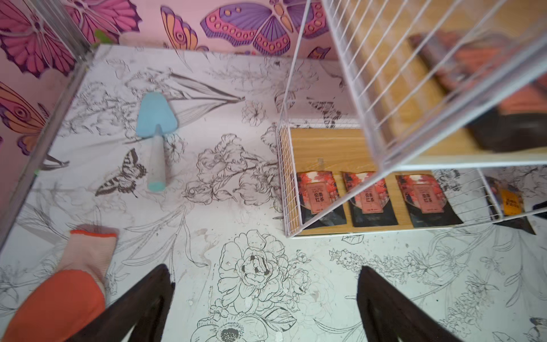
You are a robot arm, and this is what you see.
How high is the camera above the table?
12.7 inches
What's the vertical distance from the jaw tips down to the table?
8.5 inches
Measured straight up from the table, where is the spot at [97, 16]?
1.8 inches
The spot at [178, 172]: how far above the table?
0.0 inches
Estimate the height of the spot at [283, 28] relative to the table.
2.2 inches
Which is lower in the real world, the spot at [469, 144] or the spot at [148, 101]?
the spot at [148, 101]
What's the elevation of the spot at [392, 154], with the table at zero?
9.7 inches
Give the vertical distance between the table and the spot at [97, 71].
0.0 inches
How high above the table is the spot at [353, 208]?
0.6 inches
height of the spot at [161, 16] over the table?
2.3 inches
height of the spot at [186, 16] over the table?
2.5 inches
